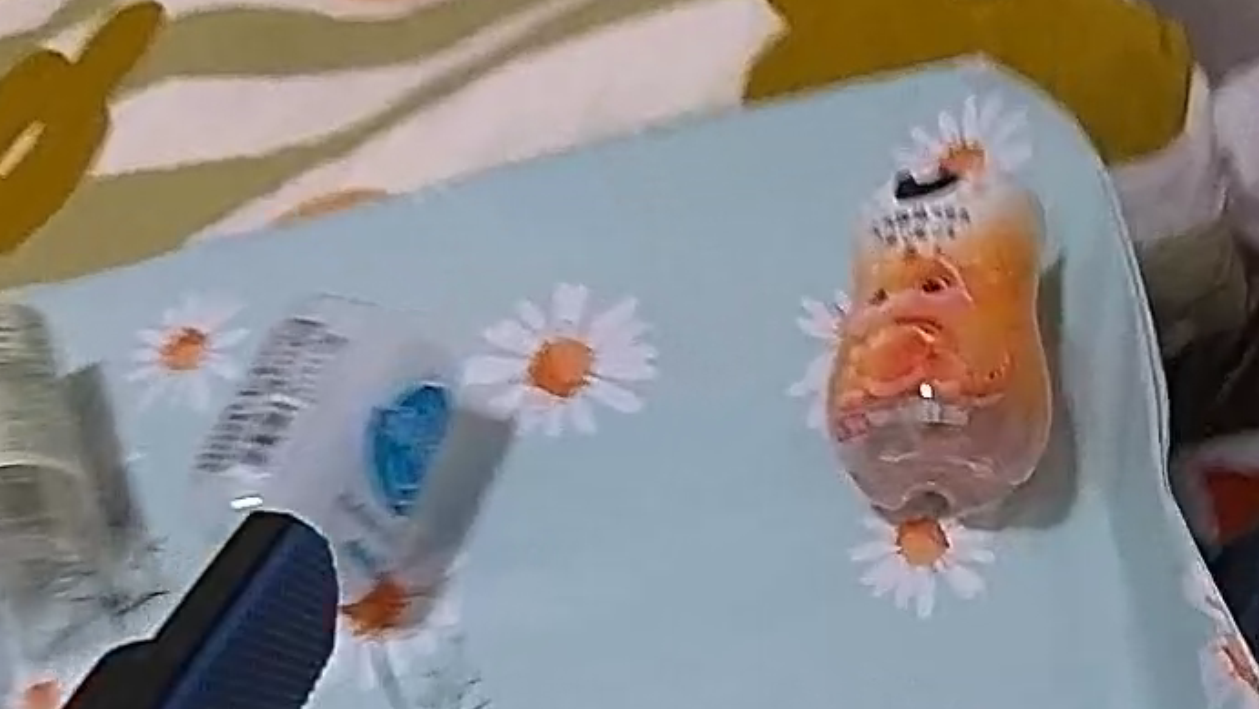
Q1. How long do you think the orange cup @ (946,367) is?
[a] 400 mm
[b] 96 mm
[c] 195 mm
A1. b

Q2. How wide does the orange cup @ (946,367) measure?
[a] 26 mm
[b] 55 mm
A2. b

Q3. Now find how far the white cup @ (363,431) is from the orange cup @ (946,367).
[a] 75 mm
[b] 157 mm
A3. b

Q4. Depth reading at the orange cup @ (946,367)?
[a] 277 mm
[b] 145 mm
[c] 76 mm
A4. a

